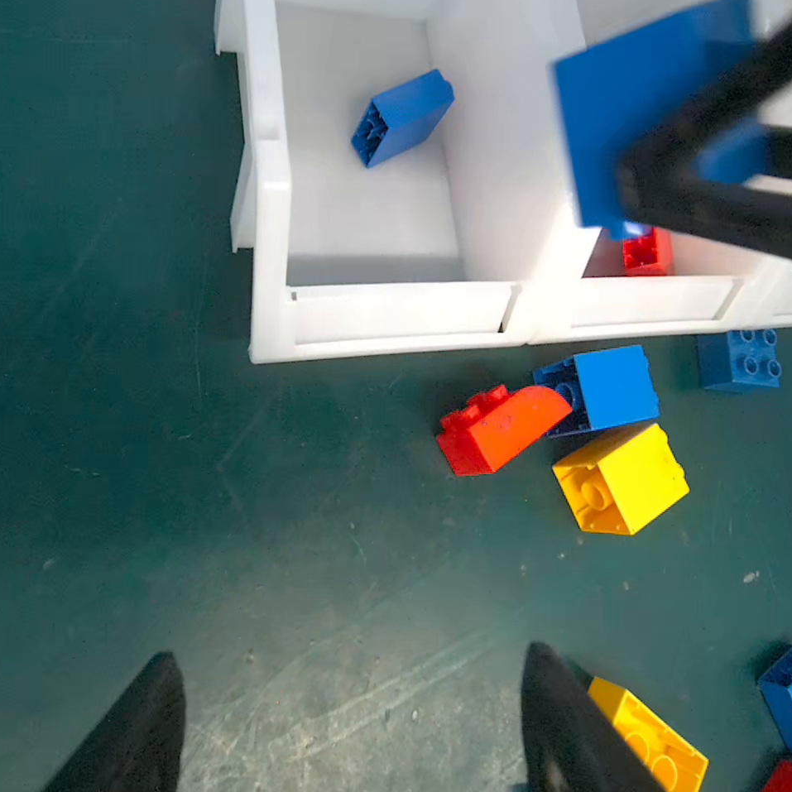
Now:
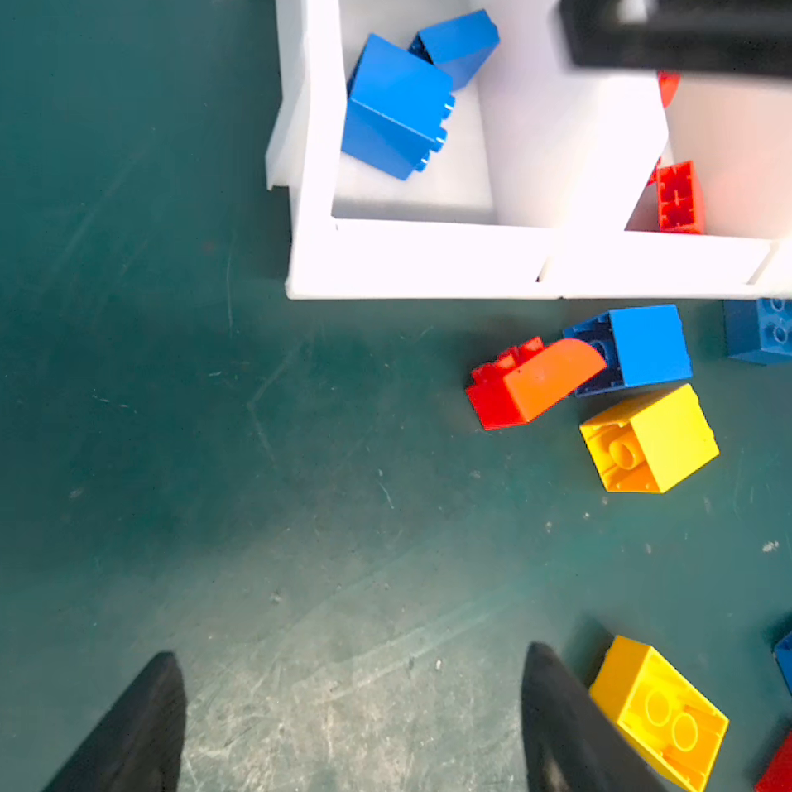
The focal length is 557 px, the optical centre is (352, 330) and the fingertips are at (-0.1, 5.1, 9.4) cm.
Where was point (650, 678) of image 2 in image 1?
[628, 719]
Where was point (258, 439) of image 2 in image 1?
[229, 499]
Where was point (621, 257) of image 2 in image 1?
[584, 302]
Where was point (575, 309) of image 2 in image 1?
[543, 352]
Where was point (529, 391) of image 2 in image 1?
[494, 440]
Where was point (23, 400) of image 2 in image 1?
out of view
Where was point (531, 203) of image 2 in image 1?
[495, 251]
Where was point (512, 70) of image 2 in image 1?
[471, 123]
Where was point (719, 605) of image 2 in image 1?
[700, 639]
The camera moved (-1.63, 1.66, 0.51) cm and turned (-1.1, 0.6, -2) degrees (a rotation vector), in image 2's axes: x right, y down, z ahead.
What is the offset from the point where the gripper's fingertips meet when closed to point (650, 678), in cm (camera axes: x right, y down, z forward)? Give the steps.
In image 1: (628, 719)
Lens distortion: small
Without the rotation = (628, 719) rotated by (1.1, -0.6, 2) degrees = (604, 711)
Shift in x = 604 - 650 = -46 px
Pixels from centre = 604 - 352 = 252 px
Depth = (focal length * move right - pixels from centre * move ahead) / shift = (557 * (-1.63) - 252 * 0.51) / (-46) = (-907.91 - 128.52) / (-46) = -1036.43 / (-46) = 22.5 cm
Right of the camera ≈ 12.1 cm
Down from the camera ≈ 13.1 cm
From the fingertips = (right, down, depth) - fingertips = (12.1, 13.1, 22.5) - (-0.1, 5.1, 9.4) = (12.2, 8.0, 13.1) cm
Is that point where the fingertips would close? no
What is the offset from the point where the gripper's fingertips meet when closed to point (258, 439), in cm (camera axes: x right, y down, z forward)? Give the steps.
In image 1: (229, 499)
Lens distortion: small, but non-square pixels can throw off triangulation
Estimated depth ≈ 21.1 cm
Right of the camera ≈ -3.5 cm
Down from the camera ≈ 3.8 cm
From the fingertips = (right, down, depth) - fingertips = (-3.5, 3.8, 21.1) - (-0.1, 5.1, 9.4) = (-3.4, -1.3, 11.7) cm
Is that point where the fingertips would close? no
